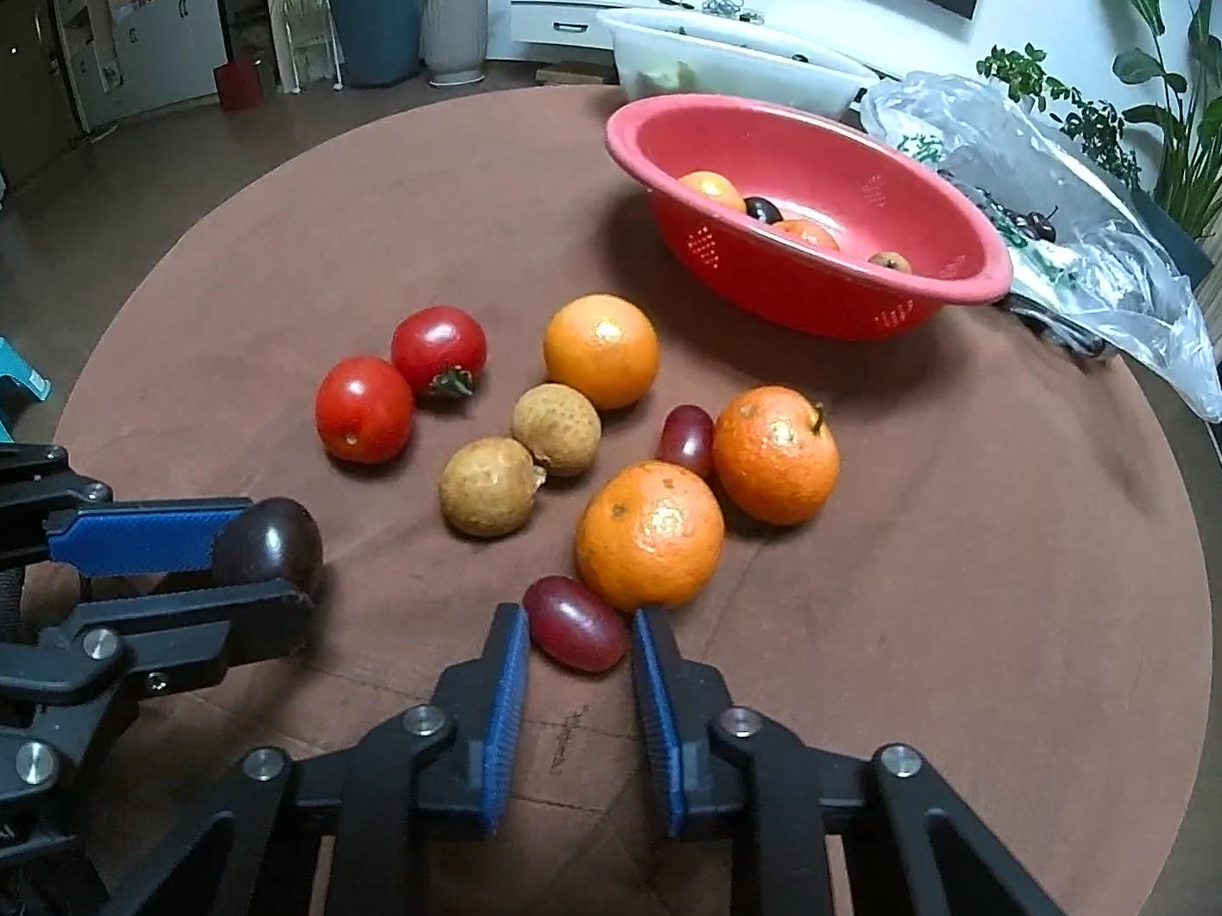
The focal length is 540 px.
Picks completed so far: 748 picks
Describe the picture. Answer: Two black grippers with blue pads reach over a round brown table holding assorted small fruit, tomatoes and a red colander.
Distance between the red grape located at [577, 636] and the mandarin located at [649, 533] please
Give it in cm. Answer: ~2.9cm
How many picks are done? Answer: 748 picks
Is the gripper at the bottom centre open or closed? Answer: It is open, with a gap between its two jaws.
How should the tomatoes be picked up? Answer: Grip them gently around the sides so the skin doesn't split.
